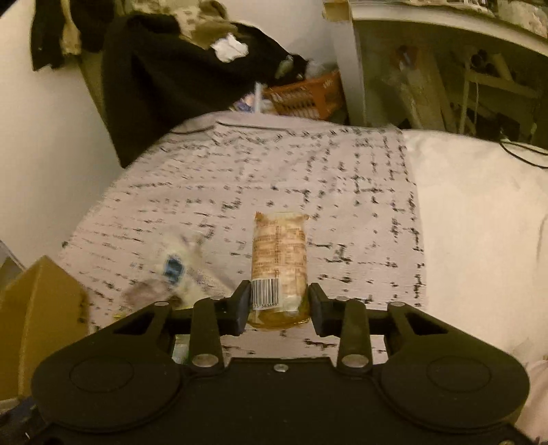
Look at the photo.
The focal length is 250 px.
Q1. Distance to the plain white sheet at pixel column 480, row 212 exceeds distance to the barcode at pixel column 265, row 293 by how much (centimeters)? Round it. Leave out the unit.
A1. 10

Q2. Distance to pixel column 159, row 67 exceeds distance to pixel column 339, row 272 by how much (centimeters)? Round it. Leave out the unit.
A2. 20

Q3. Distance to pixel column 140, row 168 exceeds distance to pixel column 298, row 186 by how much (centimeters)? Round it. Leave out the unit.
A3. 16

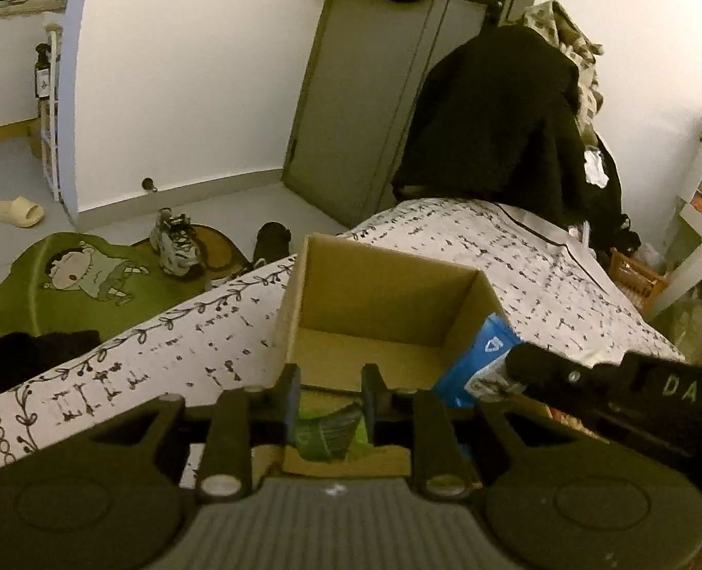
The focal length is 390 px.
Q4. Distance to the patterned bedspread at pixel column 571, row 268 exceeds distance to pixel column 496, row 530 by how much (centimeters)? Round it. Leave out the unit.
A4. 54

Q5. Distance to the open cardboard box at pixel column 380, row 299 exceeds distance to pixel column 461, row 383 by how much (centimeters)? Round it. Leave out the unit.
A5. 15

